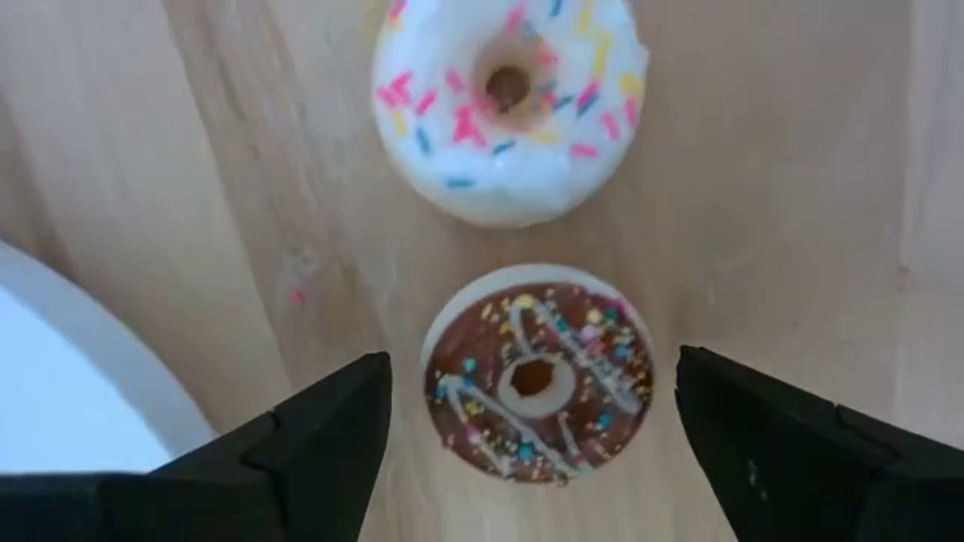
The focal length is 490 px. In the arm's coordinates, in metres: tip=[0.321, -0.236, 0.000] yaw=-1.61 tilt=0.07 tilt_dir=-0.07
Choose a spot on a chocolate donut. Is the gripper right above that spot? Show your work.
Chocolate donut: at (538, 374)
Where the gripper would land: (530, 360)
Offset right in the image ≈ 0.000 m
Offset up in the image ≈ 0.004 m
Image right, in the arm's axes = (cos(yaw), sin(yaw)) = (cos(-1.61), sin(-1.61)) = (-0.039, -0.999)
Image up, in the arm's axes = (-sin(yaw), cos(yaw)) = (0.999, -0.039)
Move = offset right · image right + offset up · image up = 0.000 · (-0.039, -0.999) + 0.004 · (0.999, -0.039) = (0.004, 0.000) m
Target = tip + move = (0.321, -0.236) + (0.004, 0.000) = (0.325, -0.236) m
Distance to move = √(0.004² + 0.000²) = 0.004 m
Lined up (within 0.02 m)? 0.004 < 0.02, so yes
